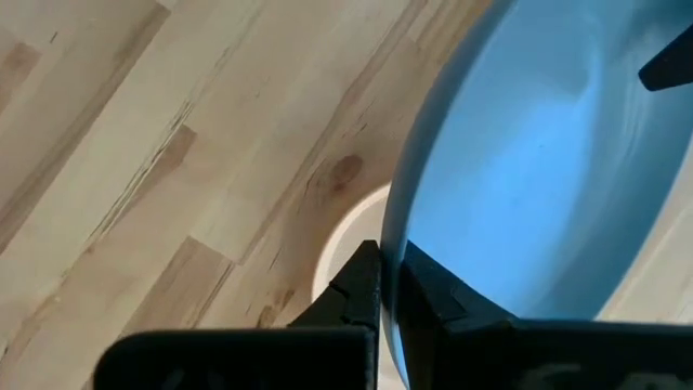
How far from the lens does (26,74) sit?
21.6 cm

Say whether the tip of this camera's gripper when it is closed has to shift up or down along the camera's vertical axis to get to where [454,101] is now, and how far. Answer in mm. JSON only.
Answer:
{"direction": "up", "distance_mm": 41}

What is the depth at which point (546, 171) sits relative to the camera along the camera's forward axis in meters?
0.153

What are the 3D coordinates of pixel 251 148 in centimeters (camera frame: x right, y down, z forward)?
(-7.2, -3.3, 24.8)

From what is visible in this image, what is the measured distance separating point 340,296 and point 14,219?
26.6cm

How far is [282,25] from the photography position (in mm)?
242

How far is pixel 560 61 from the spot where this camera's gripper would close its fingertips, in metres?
0.098

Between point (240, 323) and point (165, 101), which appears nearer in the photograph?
point (165, 101)

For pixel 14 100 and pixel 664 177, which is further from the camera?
pixel 14 100

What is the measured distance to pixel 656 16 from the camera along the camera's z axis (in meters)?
0.139

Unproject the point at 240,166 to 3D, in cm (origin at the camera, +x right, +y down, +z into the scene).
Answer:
(-7.9, -2.1, 24.9)

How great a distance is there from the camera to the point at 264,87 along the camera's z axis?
24.5 centimetres

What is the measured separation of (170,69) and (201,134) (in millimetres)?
46

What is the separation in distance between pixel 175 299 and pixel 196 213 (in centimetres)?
6.4

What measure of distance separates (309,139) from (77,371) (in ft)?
0.757

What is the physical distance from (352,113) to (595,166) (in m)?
0.155

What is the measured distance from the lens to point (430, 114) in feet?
0.283

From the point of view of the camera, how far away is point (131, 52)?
0.740 feet

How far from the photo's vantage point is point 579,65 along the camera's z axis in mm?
138

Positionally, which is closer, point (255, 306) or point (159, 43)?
point (159, 43)

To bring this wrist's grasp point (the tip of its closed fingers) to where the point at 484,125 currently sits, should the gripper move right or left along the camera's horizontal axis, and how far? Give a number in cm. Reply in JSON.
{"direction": "right", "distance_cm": 3.5}

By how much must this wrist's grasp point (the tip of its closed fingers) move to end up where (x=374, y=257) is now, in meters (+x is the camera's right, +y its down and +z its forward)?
(-0.005, -0.003, -0.018)

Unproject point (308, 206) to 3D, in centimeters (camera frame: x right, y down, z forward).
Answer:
(-3.3, 0.8, 26.2)

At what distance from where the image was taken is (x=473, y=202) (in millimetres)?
129

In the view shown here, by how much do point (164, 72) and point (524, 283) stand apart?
24.8 centimetres
